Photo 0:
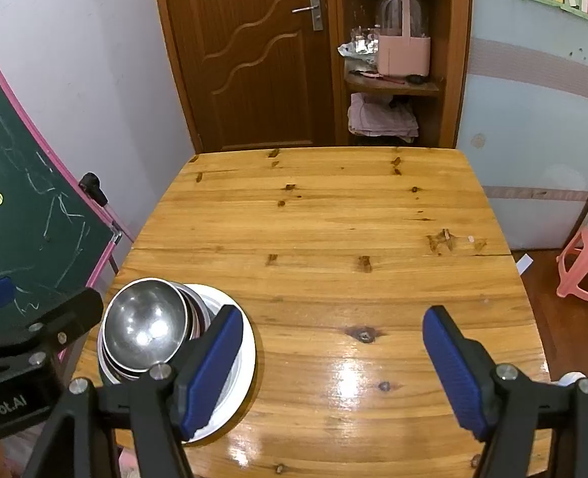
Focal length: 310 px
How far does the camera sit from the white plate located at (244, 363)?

about 13.2 in

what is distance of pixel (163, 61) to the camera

about 51.7 in

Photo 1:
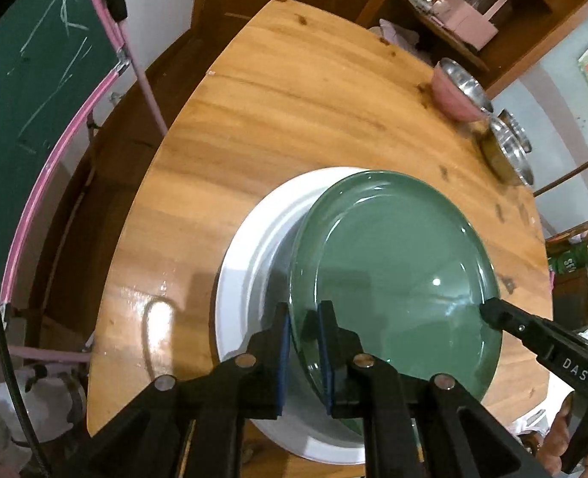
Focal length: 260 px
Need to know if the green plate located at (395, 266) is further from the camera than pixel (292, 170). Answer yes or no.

no

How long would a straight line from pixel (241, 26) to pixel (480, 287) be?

about 62.1 in

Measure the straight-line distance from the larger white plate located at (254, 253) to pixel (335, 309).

about 2.3 in

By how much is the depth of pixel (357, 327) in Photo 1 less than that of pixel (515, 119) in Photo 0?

24.1 in

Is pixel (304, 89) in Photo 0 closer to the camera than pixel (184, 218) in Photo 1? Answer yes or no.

no

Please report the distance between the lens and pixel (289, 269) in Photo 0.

about 17.7 in

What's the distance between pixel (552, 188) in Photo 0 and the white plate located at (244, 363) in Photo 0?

about 49.8 in

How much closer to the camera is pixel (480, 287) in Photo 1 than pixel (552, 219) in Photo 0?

32.7 in

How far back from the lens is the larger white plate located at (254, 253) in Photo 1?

about 6.2 in

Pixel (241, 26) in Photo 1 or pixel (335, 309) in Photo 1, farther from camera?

pixel (241, 26) in Photo 1

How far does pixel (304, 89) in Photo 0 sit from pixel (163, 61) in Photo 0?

about 30.7 in

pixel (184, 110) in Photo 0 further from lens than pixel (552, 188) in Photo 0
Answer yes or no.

yes

